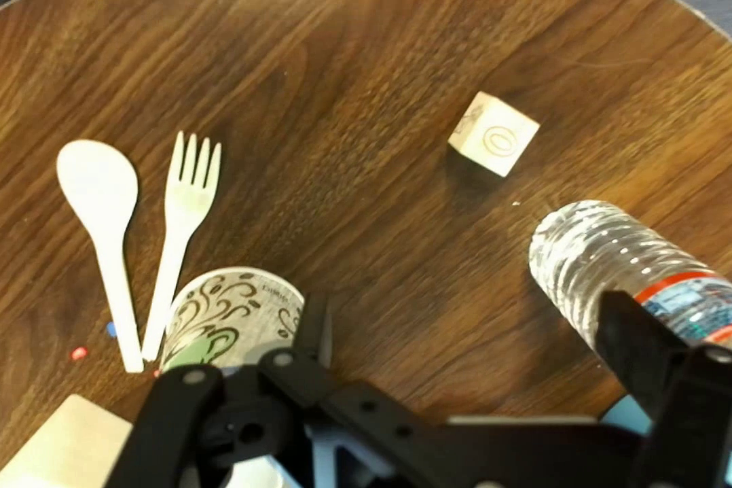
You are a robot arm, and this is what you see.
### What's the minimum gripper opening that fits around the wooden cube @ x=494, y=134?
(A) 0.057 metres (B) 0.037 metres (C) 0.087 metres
(B) 0.037 metres

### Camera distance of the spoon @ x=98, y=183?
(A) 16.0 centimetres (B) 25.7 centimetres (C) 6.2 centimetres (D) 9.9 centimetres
(B) 25.7 centimetres

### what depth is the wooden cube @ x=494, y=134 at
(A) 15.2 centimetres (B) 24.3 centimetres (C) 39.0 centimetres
(B) 24.3 centimetres

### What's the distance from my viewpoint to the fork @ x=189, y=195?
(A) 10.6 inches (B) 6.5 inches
(A) 10.6 inches

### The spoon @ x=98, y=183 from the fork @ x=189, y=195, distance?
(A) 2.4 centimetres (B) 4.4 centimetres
(B) 4.4 centimetres

